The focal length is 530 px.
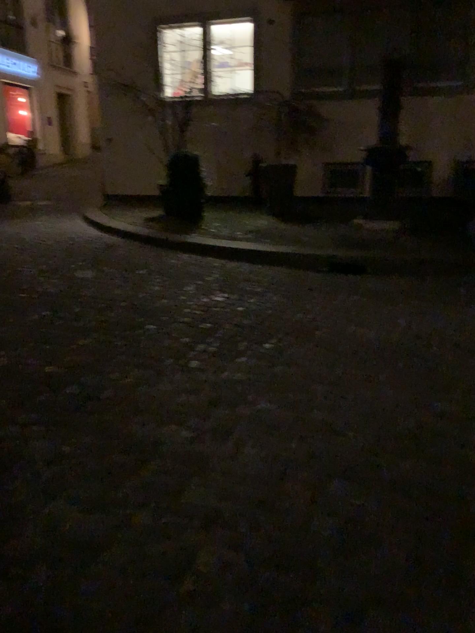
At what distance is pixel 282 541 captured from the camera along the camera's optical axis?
1.75 metres

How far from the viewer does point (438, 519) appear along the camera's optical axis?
6.05ft

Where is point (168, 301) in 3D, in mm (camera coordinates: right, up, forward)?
(-557, 64, 4289)

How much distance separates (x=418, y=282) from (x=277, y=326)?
1.83 meters

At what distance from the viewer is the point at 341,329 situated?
12.0 ft

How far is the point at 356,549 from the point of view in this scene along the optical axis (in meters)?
1.74

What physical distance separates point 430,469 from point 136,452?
4.01 ft

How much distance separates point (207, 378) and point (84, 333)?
1.12 m

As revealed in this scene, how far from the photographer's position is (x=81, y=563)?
1693mm

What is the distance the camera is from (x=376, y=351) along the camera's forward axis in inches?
129

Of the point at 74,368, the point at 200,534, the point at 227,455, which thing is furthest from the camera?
the point at 74,368

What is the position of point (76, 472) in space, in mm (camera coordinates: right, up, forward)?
(-648, -661, 2133)

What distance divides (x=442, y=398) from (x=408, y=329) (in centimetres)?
103

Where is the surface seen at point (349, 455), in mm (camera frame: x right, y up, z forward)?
(476, -616, 2227)

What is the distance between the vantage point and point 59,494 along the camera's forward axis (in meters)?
2.02

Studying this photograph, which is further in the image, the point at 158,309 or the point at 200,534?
the point at 158,309

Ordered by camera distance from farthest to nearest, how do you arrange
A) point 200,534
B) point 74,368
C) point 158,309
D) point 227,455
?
point 158,309 > point 74,368 > point 227,455 > point 200,534

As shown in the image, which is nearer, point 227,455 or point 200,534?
point 200,534

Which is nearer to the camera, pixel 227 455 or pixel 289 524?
pixel 289 524

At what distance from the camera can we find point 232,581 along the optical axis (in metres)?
1.63

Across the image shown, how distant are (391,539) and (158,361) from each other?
1.79m

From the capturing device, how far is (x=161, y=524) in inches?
72.5

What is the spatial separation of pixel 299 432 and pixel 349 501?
0.51 meters
